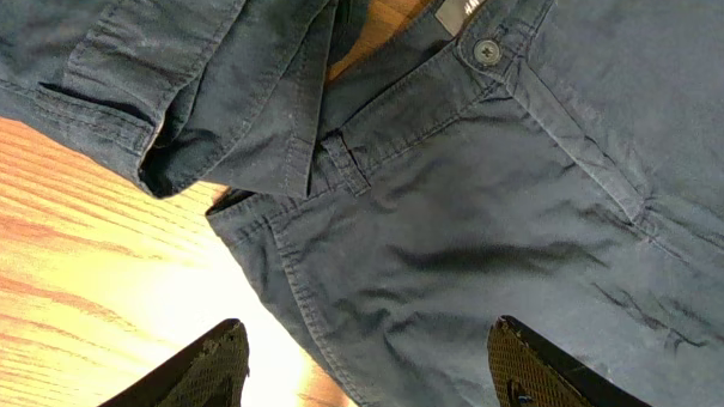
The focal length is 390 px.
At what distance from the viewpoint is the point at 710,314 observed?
273mm

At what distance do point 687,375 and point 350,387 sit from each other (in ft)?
0.797

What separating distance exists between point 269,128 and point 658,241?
0.269 metres

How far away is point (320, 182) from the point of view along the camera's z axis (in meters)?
0.234

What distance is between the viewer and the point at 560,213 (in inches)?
9.99

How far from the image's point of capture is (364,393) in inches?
9.90

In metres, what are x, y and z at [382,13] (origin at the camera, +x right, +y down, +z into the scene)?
(0.013, -0.119, 0.241)

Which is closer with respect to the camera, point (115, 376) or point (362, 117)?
point (362, 117)

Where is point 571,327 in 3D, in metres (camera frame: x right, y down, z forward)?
(0.140, 0.083, 0.256)

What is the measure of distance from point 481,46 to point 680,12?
144 mm

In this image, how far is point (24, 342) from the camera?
262 millimetres

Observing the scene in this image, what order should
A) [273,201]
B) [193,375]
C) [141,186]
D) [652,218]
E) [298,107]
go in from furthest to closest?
[652,218] → [273,201] → [298,107] → [141,186] → [193,375]

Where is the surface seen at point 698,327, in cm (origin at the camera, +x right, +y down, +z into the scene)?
(24.1, 8.9, 27.1)

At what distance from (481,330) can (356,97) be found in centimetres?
16.8

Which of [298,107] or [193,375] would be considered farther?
[298,107]

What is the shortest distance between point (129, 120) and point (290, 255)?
11.8 cm

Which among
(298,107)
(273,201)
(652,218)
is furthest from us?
(652,218)

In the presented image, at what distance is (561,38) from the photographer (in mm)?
250

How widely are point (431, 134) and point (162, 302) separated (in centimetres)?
21.0

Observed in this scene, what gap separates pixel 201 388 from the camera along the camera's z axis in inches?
2.87

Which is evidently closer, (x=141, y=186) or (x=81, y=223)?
(x=141, y=186)

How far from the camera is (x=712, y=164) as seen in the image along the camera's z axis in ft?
0.881

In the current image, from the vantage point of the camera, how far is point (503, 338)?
8.9 cm
